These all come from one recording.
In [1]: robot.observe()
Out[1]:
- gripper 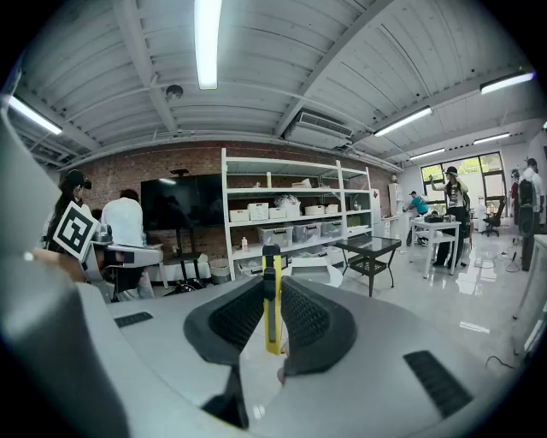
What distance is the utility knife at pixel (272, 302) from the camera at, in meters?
0.10 meters
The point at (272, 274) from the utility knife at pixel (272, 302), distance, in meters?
0.03 meters
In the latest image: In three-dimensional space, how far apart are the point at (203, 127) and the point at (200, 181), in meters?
1.47 meters
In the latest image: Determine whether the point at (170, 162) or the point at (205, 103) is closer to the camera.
the point at (205, 103)
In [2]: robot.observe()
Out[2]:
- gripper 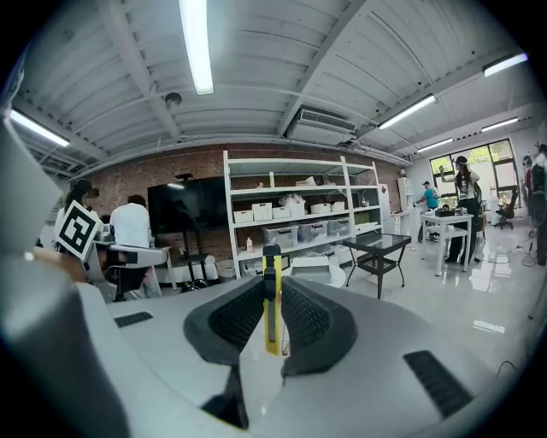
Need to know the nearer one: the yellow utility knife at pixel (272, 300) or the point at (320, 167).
the yellow utility knife at pixel (272, 300)
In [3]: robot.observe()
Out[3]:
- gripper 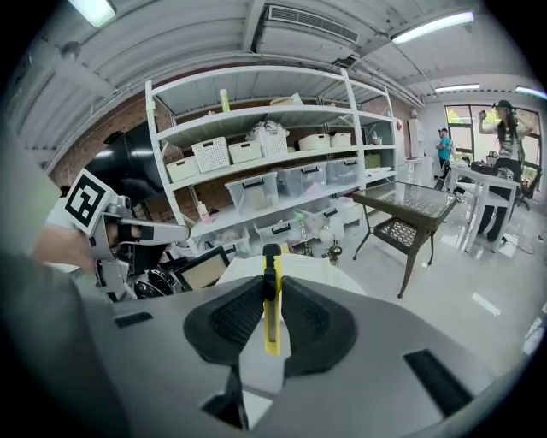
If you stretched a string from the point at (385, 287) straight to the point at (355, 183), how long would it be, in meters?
1.11 meters
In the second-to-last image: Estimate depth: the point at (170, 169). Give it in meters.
1.93 meters
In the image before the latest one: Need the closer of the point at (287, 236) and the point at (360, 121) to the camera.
the point at (287, 236)
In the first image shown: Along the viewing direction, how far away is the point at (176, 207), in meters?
1.51 meters
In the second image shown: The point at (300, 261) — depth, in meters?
0.88 meters
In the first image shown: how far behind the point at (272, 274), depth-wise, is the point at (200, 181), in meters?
1.48 meters
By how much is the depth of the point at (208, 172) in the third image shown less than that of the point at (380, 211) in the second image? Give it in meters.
1.43 meters
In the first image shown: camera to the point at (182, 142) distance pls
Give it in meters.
1.90 meters
